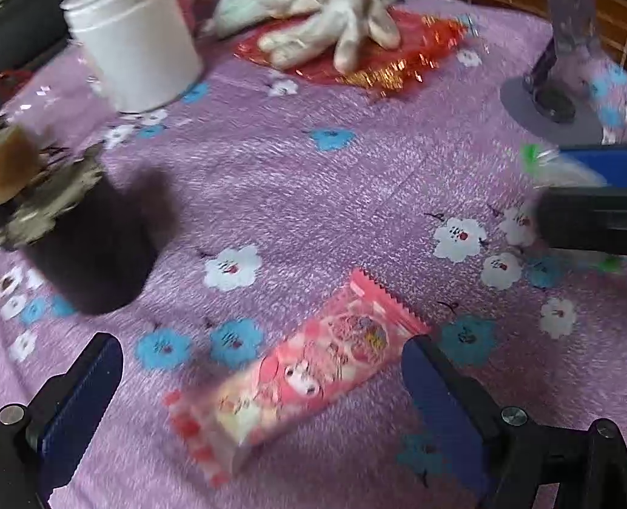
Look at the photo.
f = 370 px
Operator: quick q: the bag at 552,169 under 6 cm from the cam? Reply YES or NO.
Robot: NO.
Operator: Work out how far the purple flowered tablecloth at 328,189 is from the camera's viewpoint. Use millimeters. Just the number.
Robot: 181
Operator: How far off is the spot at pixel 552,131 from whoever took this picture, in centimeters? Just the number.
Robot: 19.6
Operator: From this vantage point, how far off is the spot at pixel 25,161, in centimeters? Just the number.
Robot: 11.7
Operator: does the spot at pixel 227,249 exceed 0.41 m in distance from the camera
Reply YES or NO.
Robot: NO.
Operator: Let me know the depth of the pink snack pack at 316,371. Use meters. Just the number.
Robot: 0.124
